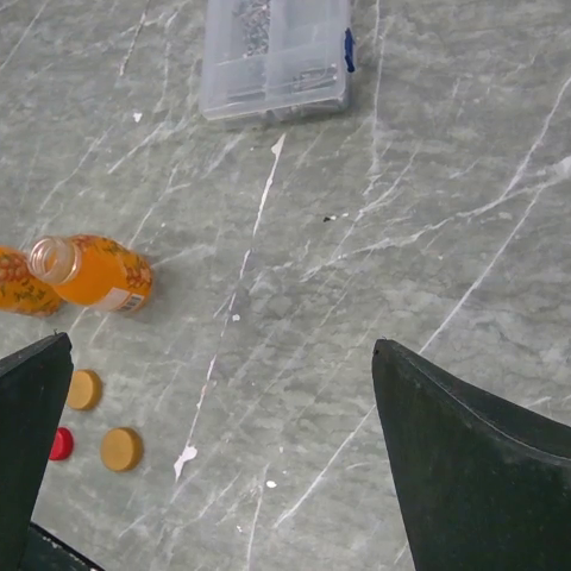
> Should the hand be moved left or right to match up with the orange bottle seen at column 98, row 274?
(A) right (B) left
B
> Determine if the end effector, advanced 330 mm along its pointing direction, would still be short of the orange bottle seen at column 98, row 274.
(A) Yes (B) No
B
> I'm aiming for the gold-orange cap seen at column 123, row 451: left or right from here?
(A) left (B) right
A
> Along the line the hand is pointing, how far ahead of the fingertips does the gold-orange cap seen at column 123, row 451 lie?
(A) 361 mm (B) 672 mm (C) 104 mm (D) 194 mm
C
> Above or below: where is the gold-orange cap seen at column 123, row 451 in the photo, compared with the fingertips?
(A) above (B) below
B
